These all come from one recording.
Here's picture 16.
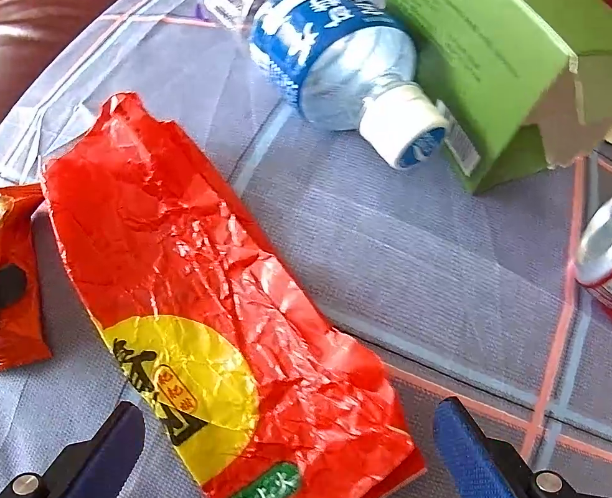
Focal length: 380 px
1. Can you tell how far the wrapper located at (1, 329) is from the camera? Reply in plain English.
I'd estimate 13.0 cm.
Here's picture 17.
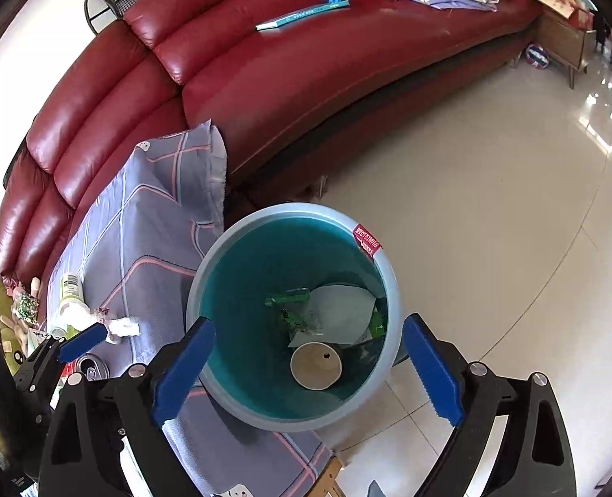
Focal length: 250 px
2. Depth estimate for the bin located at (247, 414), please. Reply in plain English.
Depth: 20.1 cm.
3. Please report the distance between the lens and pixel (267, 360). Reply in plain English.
It's roughly 35.6 cm from the lens.
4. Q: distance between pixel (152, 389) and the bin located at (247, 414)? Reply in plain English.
My estimate is 18.3 cm.
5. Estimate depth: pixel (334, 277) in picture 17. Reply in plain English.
That's 45.8 cm.
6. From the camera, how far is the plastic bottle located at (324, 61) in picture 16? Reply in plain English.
Around 13.6 cm.
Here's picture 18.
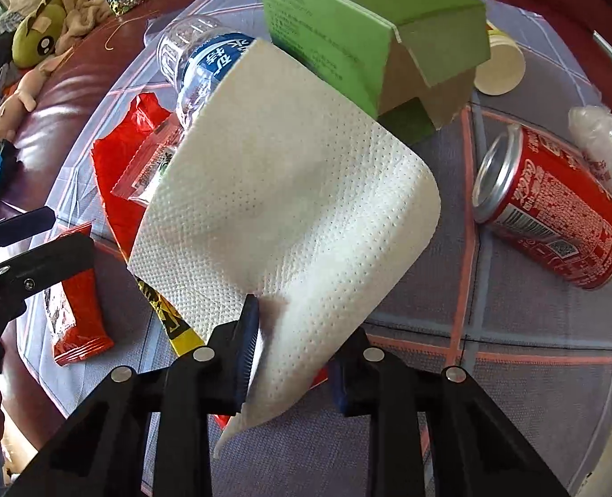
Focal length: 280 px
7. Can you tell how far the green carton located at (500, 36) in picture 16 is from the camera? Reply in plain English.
Close to 10.5 cm.
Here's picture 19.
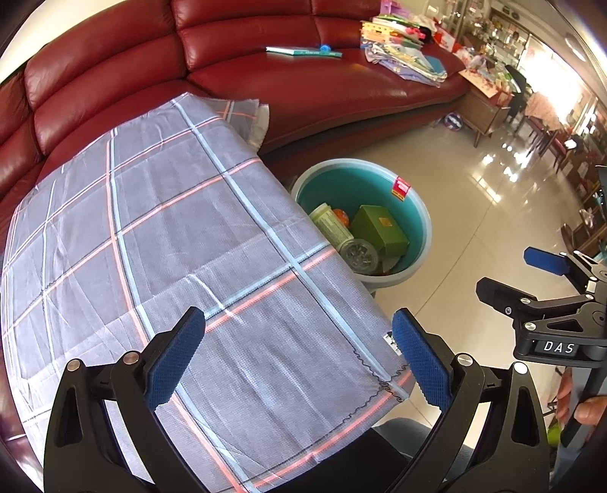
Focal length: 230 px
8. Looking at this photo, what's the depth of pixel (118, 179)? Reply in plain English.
Looks like 28.2 cm.
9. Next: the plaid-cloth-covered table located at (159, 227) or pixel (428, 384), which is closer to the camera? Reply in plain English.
Pixel (428, 384) sits closer.
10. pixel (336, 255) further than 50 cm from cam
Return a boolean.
False
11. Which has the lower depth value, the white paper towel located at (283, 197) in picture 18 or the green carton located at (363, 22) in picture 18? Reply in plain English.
the green carton
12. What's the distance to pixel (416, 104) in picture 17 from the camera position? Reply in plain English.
59.5 cm or so.
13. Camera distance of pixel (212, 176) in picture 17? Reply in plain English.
Somewhere near 45.0 cm.
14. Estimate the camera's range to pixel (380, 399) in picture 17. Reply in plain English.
That's 52.2 cm.
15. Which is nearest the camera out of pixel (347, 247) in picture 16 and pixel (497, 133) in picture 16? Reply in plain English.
Pixel (497, 133) in picture 16 sits closer.
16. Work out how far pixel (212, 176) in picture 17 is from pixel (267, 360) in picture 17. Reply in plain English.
34.9 cm or so.
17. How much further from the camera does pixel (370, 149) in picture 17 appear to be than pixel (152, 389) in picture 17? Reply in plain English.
72.7 cm, approximately.
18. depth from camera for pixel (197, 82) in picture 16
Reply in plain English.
Maybe 20.6 cm.
